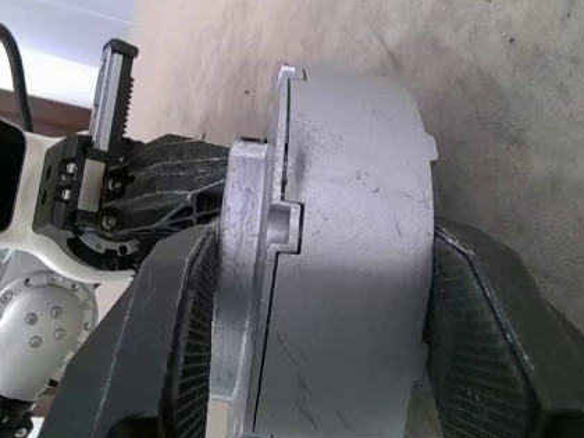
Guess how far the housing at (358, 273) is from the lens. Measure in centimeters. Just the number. 8.5
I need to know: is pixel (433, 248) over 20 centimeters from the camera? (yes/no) no
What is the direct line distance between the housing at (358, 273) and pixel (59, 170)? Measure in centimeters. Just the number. 14.4
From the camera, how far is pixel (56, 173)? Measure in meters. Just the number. 0.192
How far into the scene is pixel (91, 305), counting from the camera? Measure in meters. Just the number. 0.290
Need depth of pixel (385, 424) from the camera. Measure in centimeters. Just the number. 9.0
